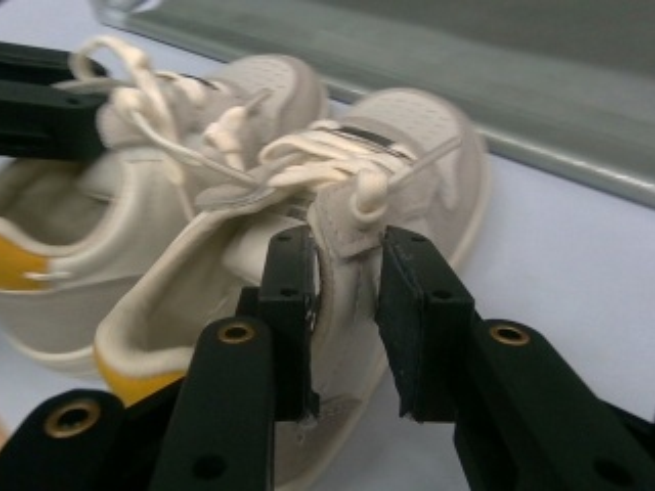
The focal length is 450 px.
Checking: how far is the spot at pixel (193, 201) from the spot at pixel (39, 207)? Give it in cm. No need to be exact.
6 cm
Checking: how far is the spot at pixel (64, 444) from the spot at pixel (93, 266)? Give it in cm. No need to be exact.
6 cm
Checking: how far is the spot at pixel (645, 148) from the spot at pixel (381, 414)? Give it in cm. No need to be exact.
15 cm
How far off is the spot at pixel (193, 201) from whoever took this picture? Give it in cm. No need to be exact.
11 cm
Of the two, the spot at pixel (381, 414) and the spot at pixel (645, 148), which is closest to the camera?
The spot at pixel (381, 414)
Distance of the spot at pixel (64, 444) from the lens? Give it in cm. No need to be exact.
5 cm
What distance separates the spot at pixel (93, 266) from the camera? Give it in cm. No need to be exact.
10 cm
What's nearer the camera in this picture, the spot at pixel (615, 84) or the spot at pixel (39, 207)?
The spot at pixel (39, 207)
